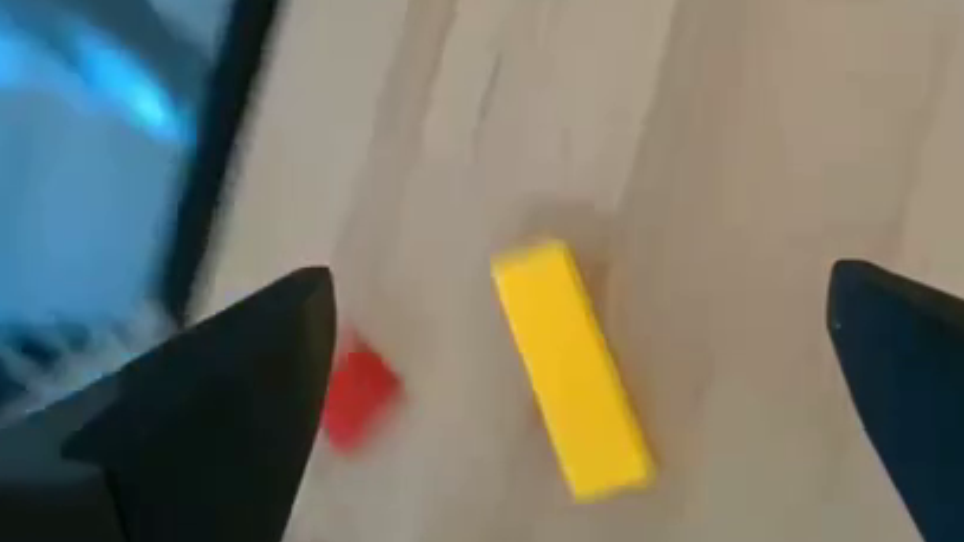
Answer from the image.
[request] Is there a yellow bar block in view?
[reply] yep
